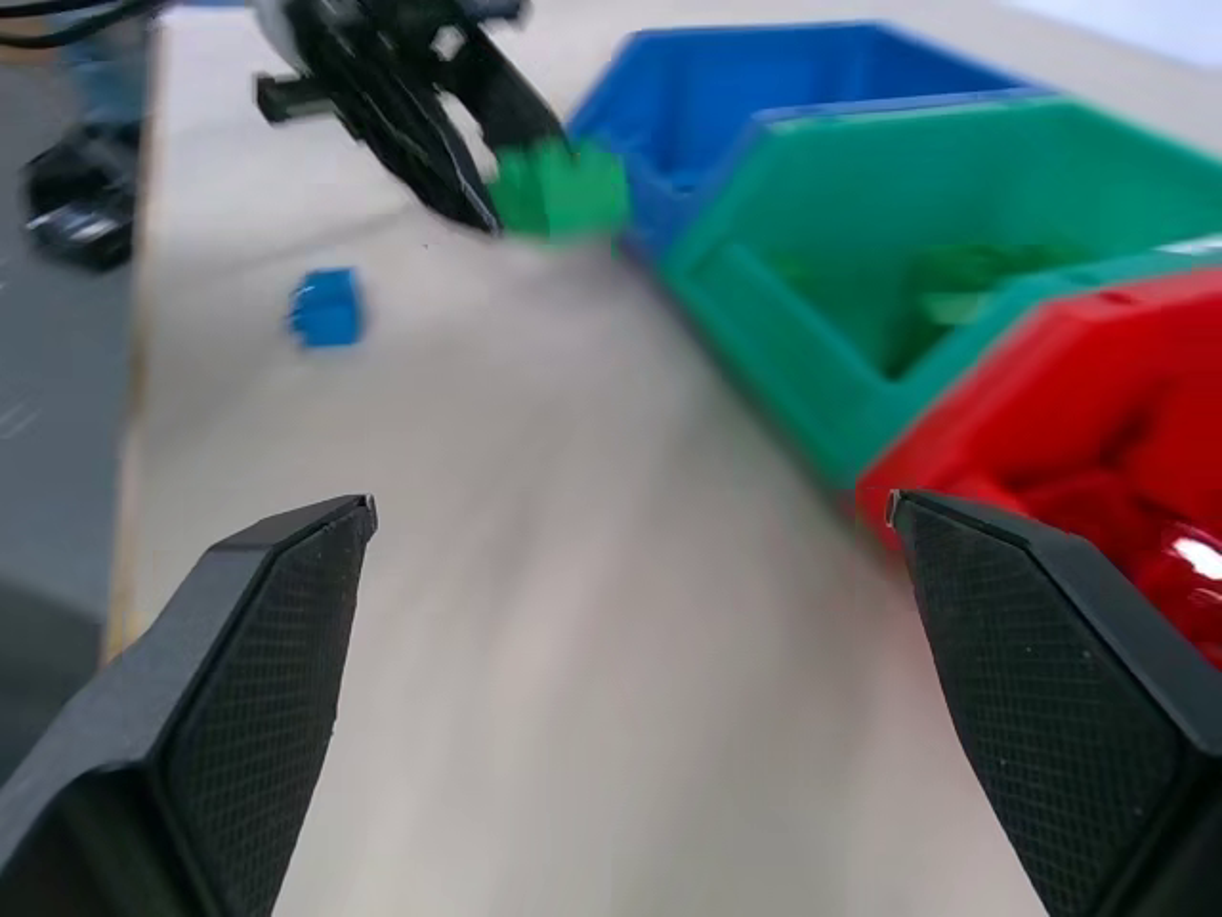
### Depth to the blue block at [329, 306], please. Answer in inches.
10.9 in

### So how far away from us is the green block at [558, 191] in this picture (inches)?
8.9 in

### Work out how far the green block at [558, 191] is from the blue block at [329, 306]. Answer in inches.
4.1 in

